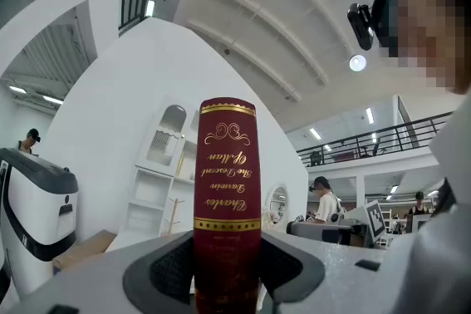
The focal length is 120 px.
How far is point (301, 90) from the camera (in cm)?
435.2
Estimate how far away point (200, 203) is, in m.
0.094
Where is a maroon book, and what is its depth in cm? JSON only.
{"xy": [226, 210], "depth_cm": 8.6}
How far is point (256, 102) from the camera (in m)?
1.864
